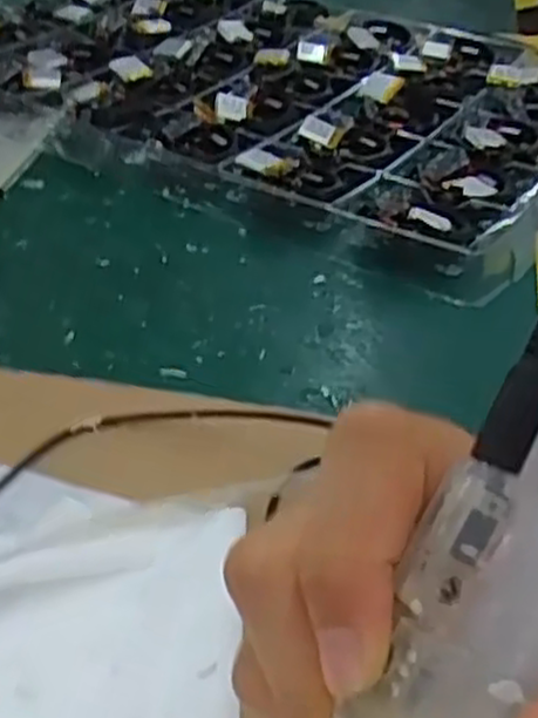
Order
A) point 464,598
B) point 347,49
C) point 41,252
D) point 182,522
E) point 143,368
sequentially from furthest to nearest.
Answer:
point 347,49 > point 41,252 > point 143,368 > point 182,522 > point 464,598

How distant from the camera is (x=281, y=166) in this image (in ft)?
1.557

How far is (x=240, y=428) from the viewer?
0.319 meters

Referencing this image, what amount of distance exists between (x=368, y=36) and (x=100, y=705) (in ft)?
1.772

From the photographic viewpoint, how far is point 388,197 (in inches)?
17.96

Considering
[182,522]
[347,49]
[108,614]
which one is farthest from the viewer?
[347,49]

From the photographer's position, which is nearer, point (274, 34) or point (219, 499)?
point (219, 499)

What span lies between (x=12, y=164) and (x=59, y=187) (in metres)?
0.033

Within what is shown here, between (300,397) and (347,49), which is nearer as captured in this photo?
(300,397)

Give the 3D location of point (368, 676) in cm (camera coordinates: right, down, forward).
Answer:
(1.6, 5.1, 14.2)

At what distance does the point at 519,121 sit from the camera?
55.0 cm

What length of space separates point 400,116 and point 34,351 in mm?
290

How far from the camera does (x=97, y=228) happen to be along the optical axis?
0.449 metres

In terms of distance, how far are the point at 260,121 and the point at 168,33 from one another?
0.149 meters

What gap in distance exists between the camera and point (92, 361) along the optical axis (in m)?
0.362

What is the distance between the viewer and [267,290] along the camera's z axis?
16.45 inches

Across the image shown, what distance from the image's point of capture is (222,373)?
1.200 feet

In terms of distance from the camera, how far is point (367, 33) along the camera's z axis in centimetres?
65.3

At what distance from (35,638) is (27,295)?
0.195 metres

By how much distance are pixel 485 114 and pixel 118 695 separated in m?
0.432

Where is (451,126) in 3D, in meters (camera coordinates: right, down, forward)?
(0.106, -0.137, 0.540)

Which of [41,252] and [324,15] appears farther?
[324,15]

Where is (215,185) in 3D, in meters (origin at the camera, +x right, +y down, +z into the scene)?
(-0.029, -0.092, 0.472)
